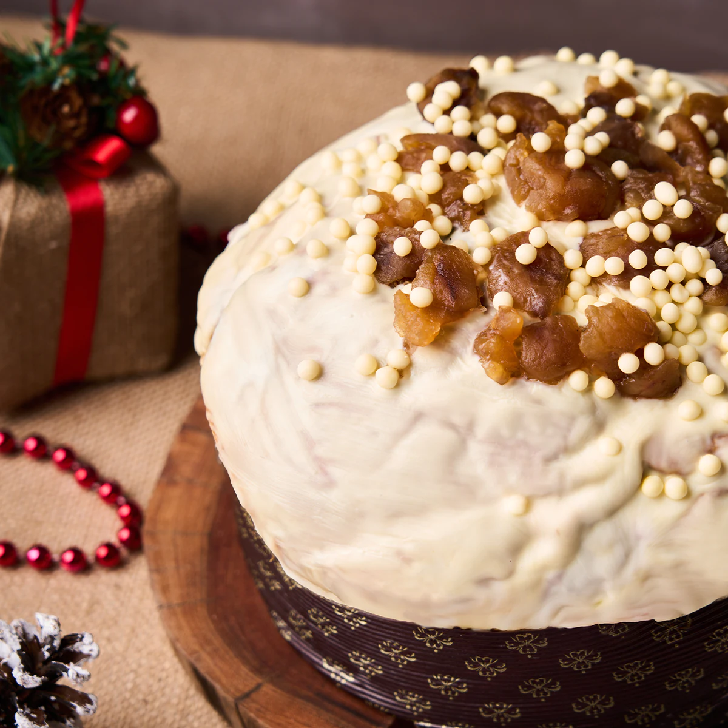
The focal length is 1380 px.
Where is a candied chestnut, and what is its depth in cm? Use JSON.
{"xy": [558, 181], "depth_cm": 37.4}
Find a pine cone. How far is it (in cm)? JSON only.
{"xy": [56, 116], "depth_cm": 48.2}
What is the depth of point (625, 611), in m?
0.357
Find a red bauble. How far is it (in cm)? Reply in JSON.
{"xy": [138, 121], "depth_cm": 49.3}
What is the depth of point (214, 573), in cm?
44.8
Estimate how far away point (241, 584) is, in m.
0.446
